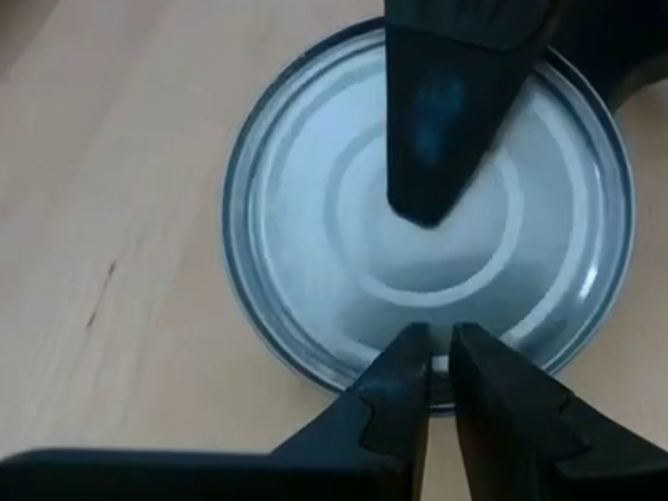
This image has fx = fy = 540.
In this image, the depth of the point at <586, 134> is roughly 0.11 m.
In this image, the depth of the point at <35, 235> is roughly 0.15 m.
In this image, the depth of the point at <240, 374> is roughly 0.13 m.
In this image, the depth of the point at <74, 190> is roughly 0.16 m.
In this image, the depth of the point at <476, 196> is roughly 0.11 m.
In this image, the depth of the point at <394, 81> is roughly 0.11 m.
